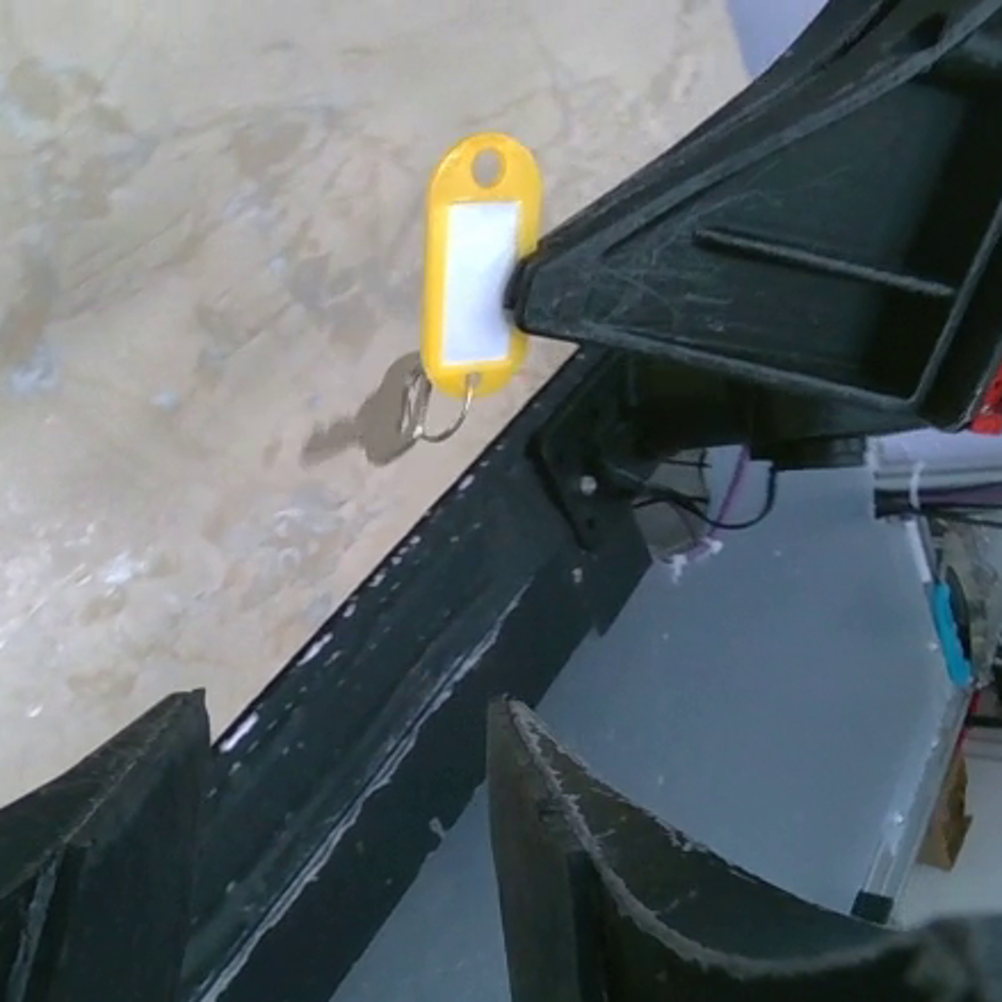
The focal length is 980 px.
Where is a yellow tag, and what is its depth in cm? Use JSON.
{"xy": [487, 183], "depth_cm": 17.3}
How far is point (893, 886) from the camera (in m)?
0.80
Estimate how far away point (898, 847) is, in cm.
81.5
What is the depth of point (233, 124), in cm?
36.2
